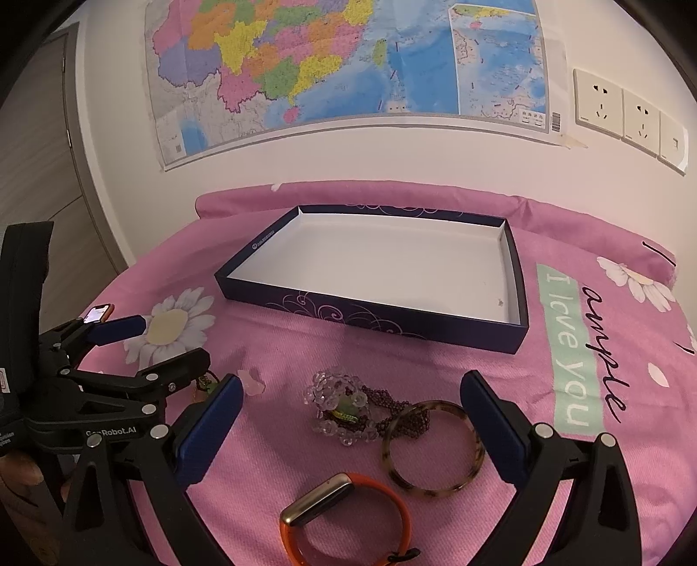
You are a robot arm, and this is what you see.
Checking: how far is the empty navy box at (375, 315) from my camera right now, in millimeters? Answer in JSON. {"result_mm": 206}
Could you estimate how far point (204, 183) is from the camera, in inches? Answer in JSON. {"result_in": 22.2}
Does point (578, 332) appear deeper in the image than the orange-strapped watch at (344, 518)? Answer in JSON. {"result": true}
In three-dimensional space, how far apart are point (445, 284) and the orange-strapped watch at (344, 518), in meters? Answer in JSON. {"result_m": 0.216}
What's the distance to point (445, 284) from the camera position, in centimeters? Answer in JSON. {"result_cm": 24.9}
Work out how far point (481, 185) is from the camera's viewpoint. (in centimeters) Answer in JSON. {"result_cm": 33.8}
